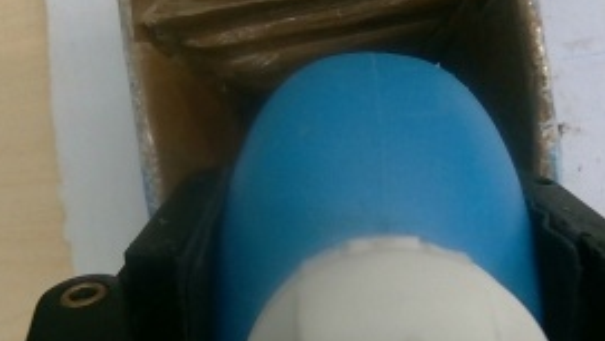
### What's the depth to the cardboard box near [179, 134]?
14.8 cm.

### How much further from the camera does point [516, 114] appear to be than point [557, 335]?
4.8 cm.

### distance camera point [590, 306]
7.4 cm.

### Answer this for the image: point [54, 268] closer to the camera than point [389, 183]?
No.

### Point [139, 181] is how far from the camera?
31.0 cm.

### Along the viewing direction, how far away is point [25, 79]?
33.2 cm.

### Measure point [590, 306] to the cardboard box near [179, 134], straight line.
11.5 cm.

### Kindly provide the distance between point [54, 268] and point [557, 335].
32.3 cm.

